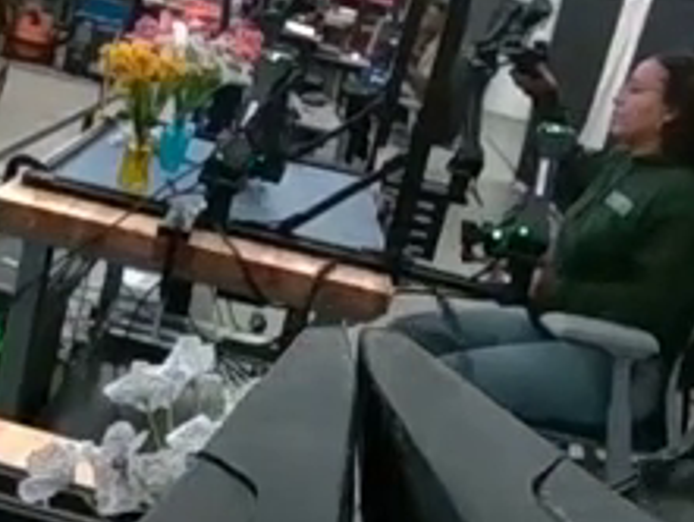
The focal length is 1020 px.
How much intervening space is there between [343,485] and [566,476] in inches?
0.63

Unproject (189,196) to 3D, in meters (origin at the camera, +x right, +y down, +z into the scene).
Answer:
(-0.318, -0.131, 2.020)

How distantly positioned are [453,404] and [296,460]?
0.057 feet

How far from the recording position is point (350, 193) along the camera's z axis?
229.1 centimetres

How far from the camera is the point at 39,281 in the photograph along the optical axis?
2.015m

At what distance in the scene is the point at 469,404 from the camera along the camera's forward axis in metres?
0.087

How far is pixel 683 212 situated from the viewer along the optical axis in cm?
219.2

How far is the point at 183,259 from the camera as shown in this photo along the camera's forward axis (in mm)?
1854

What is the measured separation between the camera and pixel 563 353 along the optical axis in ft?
7.278

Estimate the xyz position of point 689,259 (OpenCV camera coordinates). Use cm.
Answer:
(70.6, -0.7, 217.8)

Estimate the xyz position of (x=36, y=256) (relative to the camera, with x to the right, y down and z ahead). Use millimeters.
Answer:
(-615, -10, 1966)

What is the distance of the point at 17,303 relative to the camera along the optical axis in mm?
2049

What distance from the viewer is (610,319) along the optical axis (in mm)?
2232

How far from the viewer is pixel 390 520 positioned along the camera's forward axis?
0.290 feet
